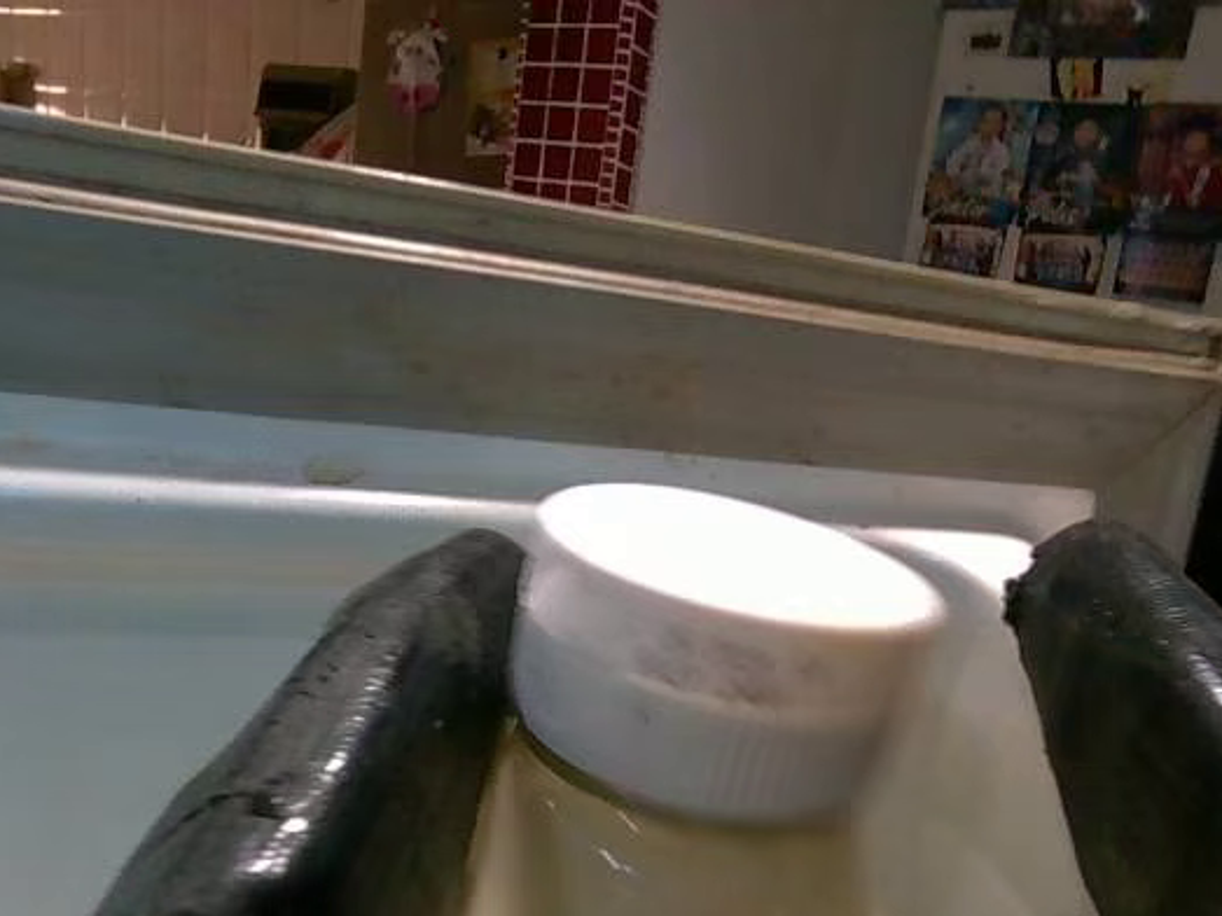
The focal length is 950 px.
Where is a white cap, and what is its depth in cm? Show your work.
Pixel: (725, 618)
Endpoints: (520, 607), (888, 704)
Span in the image = √((888 - 520)² + (704 - 607)²) = 381 px
Actual span ≈ 3.4 cm
Depth = focal length · actual span / span in the image = 950 · 3.4 / 381 = 8.5 cm
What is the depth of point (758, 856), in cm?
8.4
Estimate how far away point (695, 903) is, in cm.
8.5
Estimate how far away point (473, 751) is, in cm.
7.7
